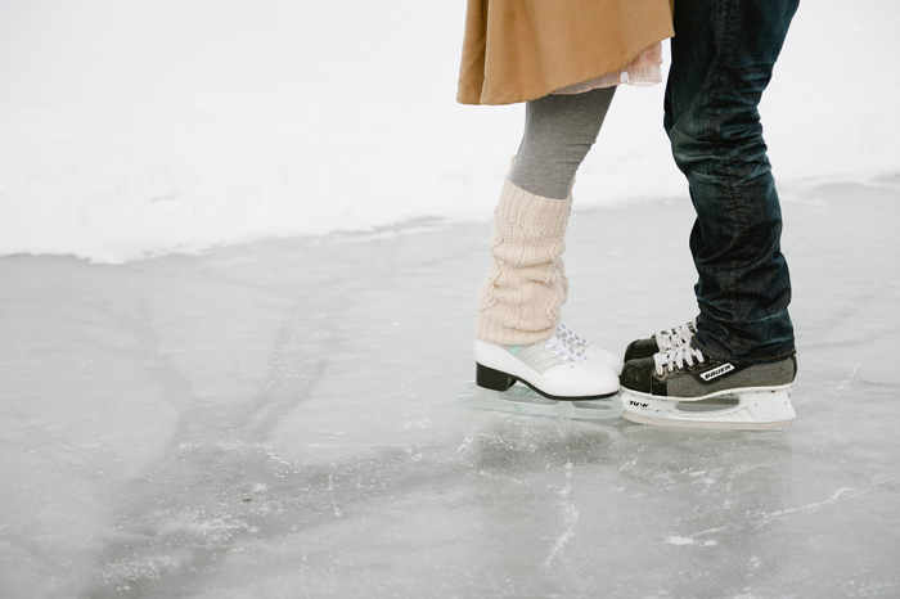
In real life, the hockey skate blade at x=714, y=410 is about 0.3 m long.
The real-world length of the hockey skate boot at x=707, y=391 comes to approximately 0.3 m.
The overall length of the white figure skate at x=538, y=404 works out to 0.3 m.
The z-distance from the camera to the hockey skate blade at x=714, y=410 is 2.5 m.
